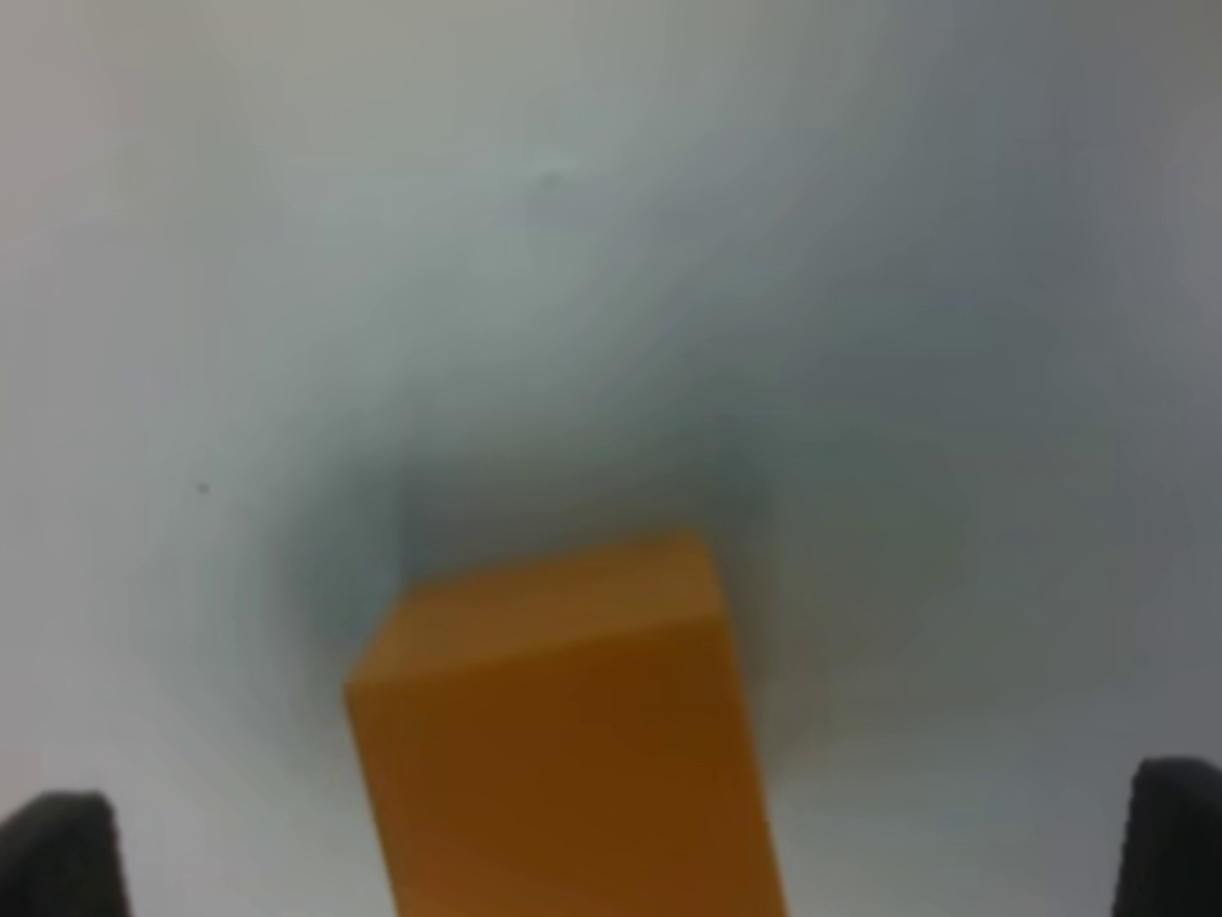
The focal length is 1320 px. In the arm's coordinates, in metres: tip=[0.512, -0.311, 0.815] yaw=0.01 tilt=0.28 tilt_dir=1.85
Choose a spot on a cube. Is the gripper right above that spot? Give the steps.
Cube: pixel (573, 781)
Going straight down, the gripper lands at: (594, 812)
Offset right in the picture: about -0.002 m
Offset up in the picture: about 0.003 m
Picture right, in the arm's axes = (cos(yaw), sin(yaw)) = (cos(0.01), sin(0.01)) = (1.000, 0.010)
Picture up, in the arm's axes = (-sin(yaw), cos(yaw)) = (-0.010, 1.000)
Move = offset right * picture right + offset up * picture up = -0.002 * (1.000, 0.010) + 0.003 * (-0.010, 1.000) = (-0.002, 0.003) m
New position = tip + move = (0.512, -0.311) + (-0.002, 0.003) = (0.510, -0.308) m
Length of the move = sqrt((-0.002)^2 + 0.003^2) = 0.004 m
Lined up (within 0.02 m)? 0.004 < 0.02, so yes
